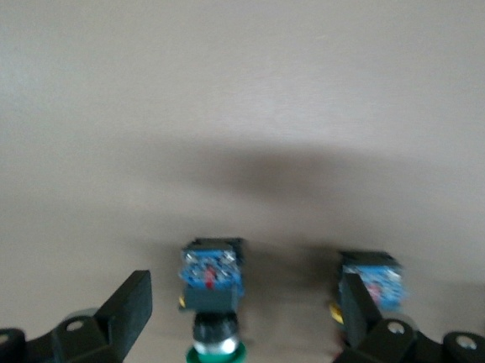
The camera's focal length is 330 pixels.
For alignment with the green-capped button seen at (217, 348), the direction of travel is left.
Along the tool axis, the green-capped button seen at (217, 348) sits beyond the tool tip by 0.031 metres.
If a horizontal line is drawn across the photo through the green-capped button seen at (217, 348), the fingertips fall above it.
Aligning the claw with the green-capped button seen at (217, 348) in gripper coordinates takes 0.022 metres to the left and 0.060 metres down.
